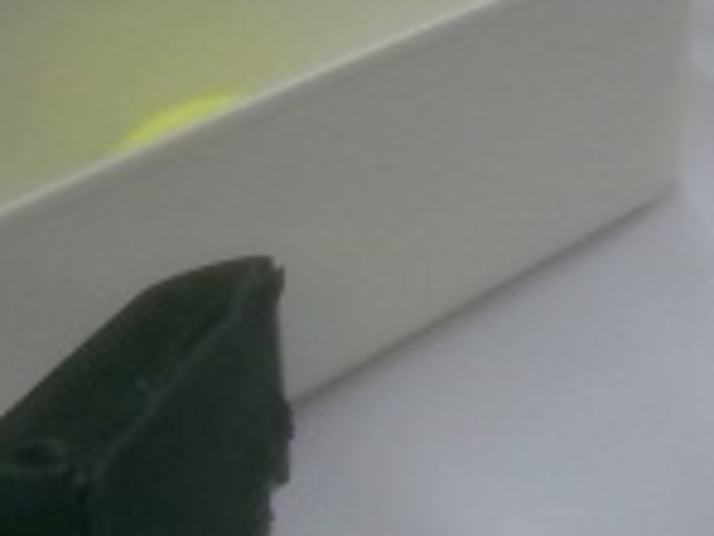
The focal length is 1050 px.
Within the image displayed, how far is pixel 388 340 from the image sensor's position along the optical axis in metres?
0.278

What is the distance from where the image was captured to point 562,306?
11.24 inches

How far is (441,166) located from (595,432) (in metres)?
0.076

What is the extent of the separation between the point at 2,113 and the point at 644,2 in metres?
0.165

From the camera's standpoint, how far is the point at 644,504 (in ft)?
0.787

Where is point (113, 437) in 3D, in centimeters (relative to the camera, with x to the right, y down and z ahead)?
(-1.4, 1.0, 6.8)

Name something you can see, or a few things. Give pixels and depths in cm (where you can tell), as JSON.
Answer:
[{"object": "bin", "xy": [277, 123], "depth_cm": 22.0}, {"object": "ball", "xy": [185, 118]}]

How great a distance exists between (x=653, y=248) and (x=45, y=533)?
25.0 centimetres

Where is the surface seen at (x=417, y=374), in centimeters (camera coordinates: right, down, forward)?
(1.7, 2.8, 28.1)

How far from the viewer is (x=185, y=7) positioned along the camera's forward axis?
0.968ft

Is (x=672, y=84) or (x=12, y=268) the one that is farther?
(x=672, y=84)

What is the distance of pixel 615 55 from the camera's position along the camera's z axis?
253 mm

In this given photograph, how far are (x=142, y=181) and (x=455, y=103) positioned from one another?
0.231 ft

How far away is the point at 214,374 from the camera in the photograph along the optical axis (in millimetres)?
80

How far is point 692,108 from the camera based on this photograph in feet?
1.087

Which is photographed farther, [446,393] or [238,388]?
[446,393]

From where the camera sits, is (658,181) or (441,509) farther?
(658,181)

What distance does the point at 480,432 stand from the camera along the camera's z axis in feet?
0.866
